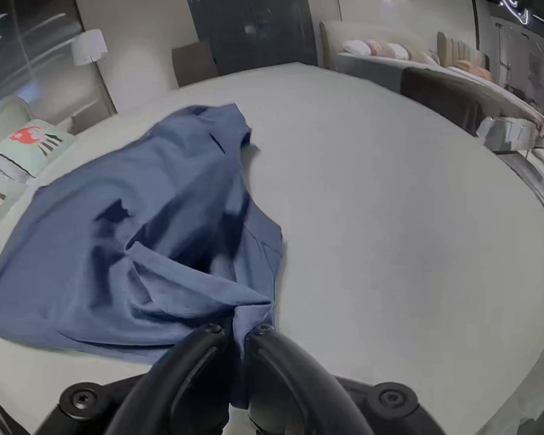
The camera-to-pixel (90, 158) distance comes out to 425 millimetres.
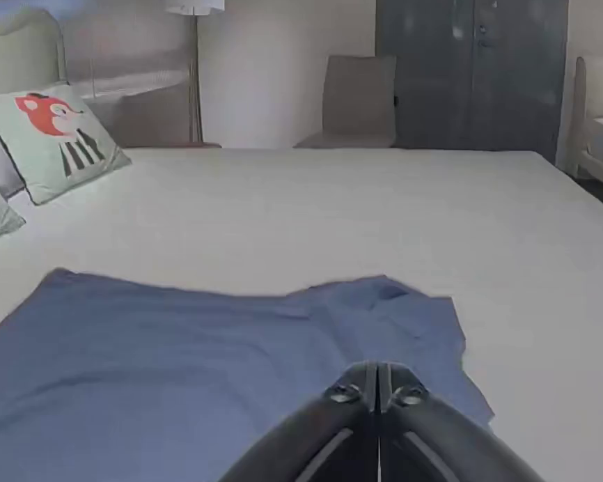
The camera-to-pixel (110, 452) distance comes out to 322 millimetres.
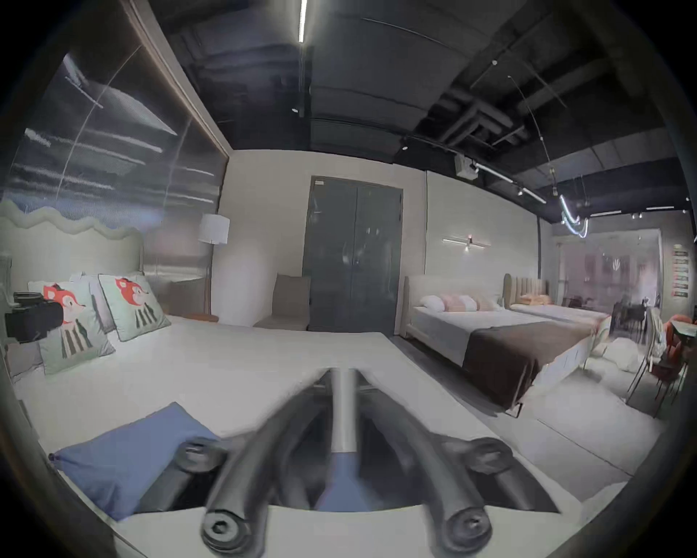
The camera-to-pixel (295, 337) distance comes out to 1165 millimetres.
